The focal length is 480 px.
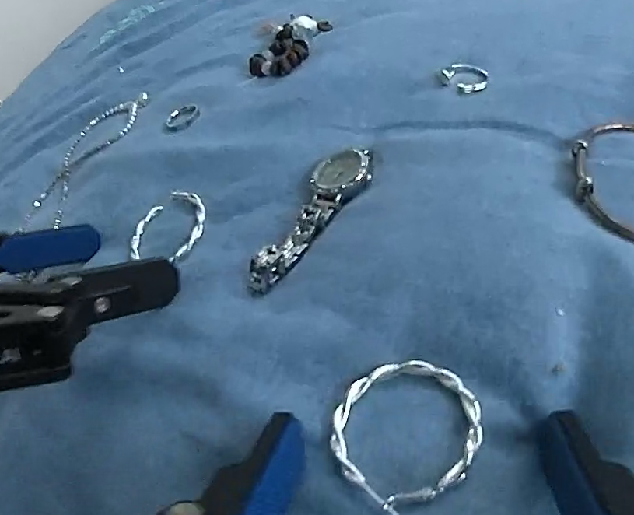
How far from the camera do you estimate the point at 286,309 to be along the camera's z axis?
0.501 feet

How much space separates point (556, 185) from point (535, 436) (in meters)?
0.087

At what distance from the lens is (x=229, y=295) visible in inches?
6.59

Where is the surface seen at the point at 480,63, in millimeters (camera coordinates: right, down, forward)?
(73, -94, 206)

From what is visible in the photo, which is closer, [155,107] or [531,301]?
[531,301]

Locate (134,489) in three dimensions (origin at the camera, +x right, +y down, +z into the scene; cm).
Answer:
(-6.3, 7.2, 13.5)

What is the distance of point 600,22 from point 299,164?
0.187 m

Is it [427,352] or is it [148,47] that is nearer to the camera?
[427,352]

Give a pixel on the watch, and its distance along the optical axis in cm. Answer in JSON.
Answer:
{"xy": [310, 217], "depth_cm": 17.3}

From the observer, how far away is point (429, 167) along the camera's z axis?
0.168 m

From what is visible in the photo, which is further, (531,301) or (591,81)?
(591,81)

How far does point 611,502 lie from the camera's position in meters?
0.062

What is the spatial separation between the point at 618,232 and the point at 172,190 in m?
0.188

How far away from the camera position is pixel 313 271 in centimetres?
15.8

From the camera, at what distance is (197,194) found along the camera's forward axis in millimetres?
210

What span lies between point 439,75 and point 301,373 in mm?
151

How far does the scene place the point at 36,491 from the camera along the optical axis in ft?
0.496

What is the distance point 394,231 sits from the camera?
0.510ft
